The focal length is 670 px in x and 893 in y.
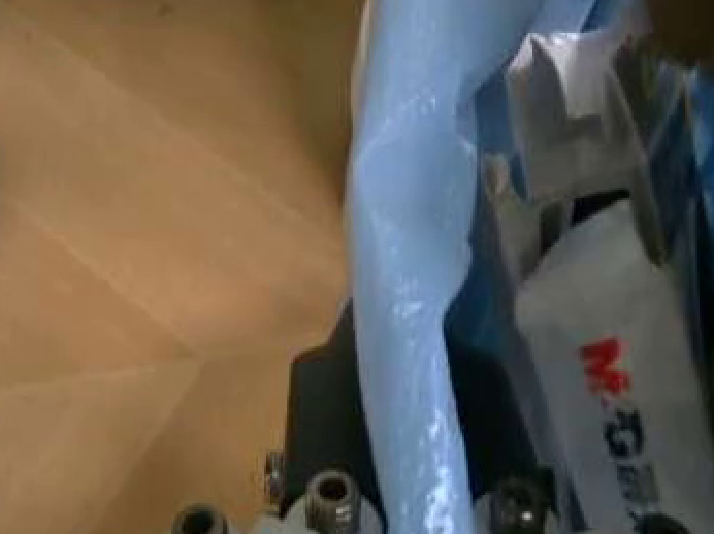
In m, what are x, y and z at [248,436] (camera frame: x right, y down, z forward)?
(-0.082, 0.097, 0.501)

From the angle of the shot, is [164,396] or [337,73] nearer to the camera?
[164,396]

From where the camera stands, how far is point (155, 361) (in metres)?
0.52

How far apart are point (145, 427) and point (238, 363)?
0.08m

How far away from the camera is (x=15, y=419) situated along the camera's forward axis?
1.548 ft

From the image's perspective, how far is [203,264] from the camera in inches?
22.45

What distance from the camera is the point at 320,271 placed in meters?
0.59

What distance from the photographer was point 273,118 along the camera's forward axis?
2.207 feet

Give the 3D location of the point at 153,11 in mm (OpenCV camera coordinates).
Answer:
(-218, -205, 722)

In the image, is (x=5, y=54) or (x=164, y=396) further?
(x=5, y=54)

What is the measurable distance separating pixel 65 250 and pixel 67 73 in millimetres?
170

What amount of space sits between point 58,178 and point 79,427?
19.4 centimetres

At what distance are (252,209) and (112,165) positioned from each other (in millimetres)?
132

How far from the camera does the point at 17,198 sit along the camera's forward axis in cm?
56.7

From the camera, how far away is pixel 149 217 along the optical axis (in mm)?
584

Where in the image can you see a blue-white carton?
(613, 394)

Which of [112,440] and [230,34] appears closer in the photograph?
[112,440]

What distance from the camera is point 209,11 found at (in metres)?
0.74
